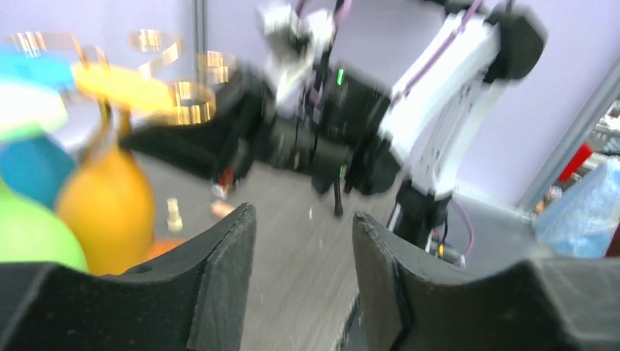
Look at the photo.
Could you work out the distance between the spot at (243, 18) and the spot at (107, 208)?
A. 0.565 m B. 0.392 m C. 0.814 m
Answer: C. 0.814 m
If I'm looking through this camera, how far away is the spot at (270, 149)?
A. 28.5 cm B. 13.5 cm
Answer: A. 28.5 cm
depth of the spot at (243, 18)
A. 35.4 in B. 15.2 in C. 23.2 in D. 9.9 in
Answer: A. 35.4 in
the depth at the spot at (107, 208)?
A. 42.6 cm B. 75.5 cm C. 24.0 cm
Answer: C. 24.0 cm
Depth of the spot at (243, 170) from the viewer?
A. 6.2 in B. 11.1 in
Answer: B. 11.1 in
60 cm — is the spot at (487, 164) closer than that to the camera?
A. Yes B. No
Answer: B. No
